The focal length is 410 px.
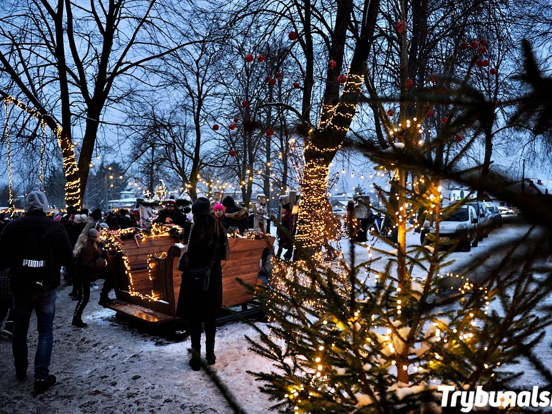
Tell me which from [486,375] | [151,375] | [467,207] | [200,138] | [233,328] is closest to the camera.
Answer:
[486,375]

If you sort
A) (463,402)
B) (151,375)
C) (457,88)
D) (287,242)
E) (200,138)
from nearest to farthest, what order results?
1. (457,88)
2. (463,402)
3. (151,375)
4. (287,242)
5. (200,138)

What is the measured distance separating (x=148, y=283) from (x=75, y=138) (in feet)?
38.6

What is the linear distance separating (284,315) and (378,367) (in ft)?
1.76

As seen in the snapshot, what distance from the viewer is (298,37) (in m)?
9.69

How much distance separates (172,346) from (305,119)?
601 centimetres

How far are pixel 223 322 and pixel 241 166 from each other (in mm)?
17282

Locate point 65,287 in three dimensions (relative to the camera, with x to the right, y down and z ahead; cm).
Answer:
(-554, 211, 1066)

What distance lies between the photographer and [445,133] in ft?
2.88

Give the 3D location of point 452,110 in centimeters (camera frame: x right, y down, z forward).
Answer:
(57, -31, 130)

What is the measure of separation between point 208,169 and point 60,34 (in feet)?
58.0

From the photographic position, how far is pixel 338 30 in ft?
30.3

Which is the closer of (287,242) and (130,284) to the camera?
(130,284)

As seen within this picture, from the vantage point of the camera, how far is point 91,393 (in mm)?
4625

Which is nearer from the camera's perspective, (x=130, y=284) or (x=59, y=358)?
(x=59, y=358)

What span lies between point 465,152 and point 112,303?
24.1 ft

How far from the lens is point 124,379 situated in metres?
4.96

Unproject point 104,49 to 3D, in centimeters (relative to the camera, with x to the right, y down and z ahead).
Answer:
(-603, -554, 1421)

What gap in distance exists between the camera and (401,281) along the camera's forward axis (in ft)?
7.90

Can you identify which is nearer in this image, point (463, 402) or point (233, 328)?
point (463, 402)

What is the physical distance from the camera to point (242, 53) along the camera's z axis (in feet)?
32.4

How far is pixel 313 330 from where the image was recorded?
194cm

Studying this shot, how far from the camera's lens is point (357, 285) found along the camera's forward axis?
2525mm
